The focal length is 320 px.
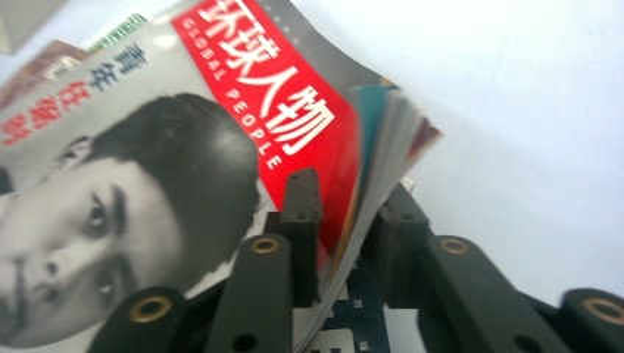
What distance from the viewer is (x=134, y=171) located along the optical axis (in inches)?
6.19

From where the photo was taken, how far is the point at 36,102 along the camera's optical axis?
0.624 ft

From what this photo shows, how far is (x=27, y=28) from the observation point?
0.957 feet

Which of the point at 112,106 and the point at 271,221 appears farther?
the point at 112,106

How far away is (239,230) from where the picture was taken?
4.84 inches

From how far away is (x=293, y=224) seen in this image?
0.254 feet

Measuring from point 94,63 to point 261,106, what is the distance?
0.115 meters

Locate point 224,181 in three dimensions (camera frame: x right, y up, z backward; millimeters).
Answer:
(-38, -2, -141)

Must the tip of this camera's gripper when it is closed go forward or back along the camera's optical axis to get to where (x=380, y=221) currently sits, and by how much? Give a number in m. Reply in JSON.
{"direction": "back", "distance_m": 0.030}

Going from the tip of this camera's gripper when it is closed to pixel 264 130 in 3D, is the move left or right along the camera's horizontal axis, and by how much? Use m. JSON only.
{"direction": "left", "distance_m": 0.032}

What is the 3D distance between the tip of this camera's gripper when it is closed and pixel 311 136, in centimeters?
4.2

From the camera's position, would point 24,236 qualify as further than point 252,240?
Yes

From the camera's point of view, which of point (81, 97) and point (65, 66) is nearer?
point (81, 97)

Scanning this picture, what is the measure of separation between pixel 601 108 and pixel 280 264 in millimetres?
187

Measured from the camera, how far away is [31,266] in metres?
0.144

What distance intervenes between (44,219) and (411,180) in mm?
181

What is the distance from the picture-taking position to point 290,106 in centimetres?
16.1

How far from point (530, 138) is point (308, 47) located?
125mm

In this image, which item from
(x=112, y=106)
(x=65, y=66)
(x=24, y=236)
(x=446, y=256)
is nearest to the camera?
(x=446, y=256)

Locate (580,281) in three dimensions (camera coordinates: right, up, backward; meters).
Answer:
(0.111, -0.044, -0.131)

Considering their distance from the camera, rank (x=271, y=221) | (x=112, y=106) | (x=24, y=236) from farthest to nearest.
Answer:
(x=112, y=106) → (x=24, y=236) → (x=271, y=221)

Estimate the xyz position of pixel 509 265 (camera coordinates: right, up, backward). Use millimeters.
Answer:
(87, -39, -139)

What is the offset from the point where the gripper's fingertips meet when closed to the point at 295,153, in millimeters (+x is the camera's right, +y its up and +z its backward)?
(-16, 16, -29)

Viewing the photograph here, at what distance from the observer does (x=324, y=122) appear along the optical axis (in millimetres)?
149

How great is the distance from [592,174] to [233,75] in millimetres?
184

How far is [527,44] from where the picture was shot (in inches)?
7.27

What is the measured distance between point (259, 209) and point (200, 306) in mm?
65
